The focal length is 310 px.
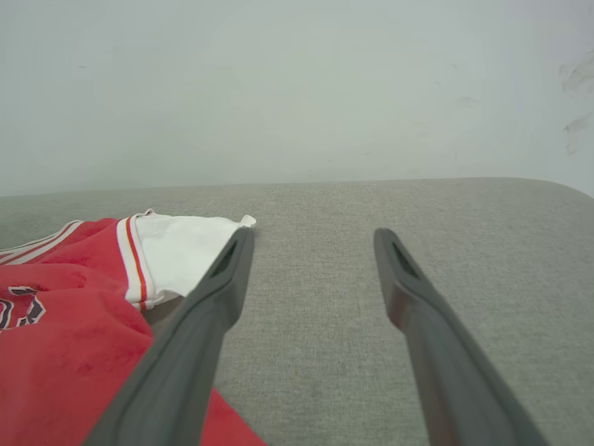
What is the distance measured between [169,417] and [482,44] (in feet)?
1.95

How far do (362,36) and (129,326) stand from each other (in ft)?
1.61

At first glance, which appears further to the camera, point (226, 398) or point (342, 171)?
point (342, 171)

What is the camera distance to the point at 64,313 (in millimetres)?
187

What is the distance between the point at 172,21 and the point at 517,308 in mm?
581

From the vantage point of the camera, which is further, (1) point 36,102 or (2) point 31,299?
(1) point 36,102

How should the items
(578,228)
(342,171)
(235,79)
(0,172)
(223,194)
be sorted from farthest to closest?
(0,172) → (342,171) → (235,79) → (223,194) → (578,228)

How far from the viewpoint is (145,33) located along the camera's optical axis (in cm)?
48.2

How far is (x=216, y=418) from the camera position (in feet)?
0.51

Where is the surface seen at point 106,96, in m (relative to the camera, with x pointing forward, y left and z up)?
(0.539, 0.339, 0.225)

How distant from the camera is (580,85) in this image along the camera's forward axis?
18.31 inches

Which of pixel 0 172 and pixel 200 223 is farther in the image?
pixel 0 172

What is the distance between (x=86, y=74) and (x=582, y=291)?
72.8 centimetres

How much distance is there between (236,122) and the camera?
54.5 cm

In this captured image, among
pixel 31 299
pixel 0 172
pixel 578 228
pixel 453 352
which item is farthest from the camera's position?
pixel 0 172

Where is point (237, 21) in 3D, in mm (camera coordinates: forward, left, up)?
(463, 92, 311)

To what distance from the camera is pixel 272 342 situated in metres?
0.20

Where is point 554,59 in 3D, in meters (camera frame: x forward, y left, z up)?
(0.450, -0.414, 0.263)

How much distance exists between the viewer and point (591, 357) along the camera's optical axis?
0.577 ft

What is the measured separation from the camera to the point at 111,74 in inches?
20.39

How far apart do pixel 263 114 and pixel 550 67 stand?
1.577ft

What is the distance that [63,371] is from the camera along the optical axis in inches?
6.07

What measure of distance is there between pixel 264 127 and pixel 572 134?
1.817 ft
